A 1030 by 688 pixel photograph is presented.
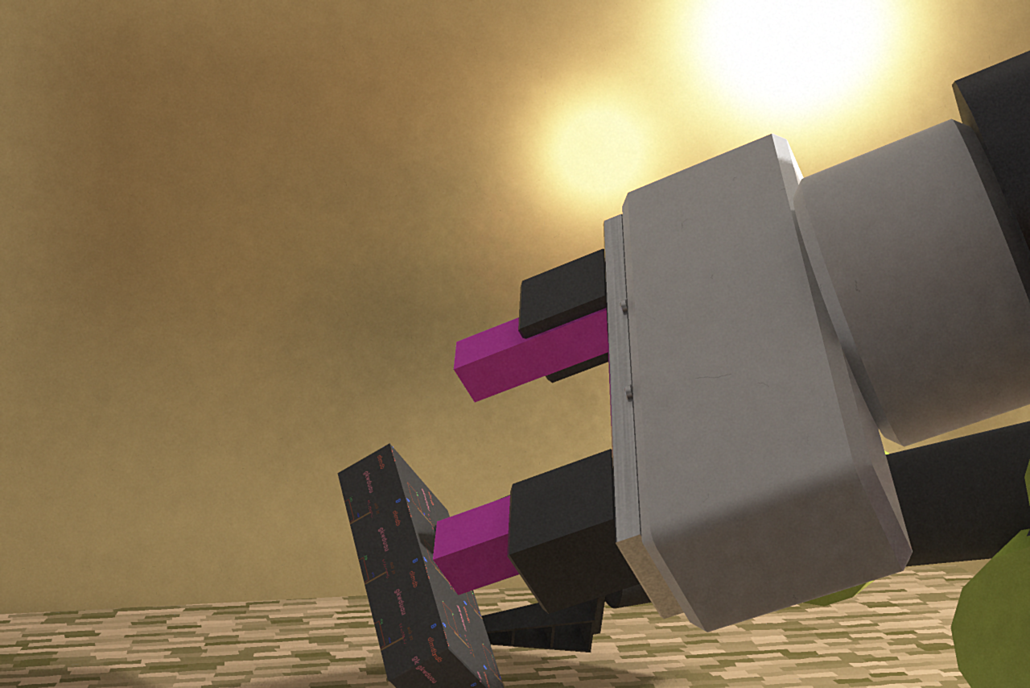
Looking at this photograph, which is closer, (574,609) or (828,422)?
(828,422)

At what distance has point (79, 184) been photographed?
359.7 centimetres

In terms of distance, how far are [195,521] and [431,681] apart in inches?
116.45

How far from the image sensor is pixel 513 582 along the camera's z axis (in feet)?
12.383

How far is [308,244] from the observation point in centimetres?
364.9

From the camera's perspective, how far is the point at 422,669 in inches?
33.43

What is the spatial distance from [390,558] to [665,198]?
0.573m

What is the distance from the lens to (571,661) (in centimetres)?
116.5

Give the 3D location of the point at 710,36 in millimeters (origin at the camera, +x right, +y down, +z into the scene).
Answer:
(493, -772, 3659)

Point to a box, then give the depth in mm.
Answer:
[409,582], 889 mm

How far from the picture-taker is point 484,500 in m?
3.747

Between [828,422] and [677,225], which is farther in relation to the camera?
[677,225]

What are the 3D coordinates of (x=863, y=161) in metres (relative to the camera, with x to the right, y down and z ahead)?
(0.075, -0.039, 0.314)

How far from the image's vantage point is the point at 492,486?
3.744 metres

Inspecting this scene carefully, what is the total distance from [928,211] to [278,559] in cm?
354.9

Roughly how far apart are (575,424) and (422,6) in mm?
1119

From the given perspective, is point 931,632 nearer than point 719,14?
Yes

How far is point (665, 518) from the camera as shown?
0.919ft
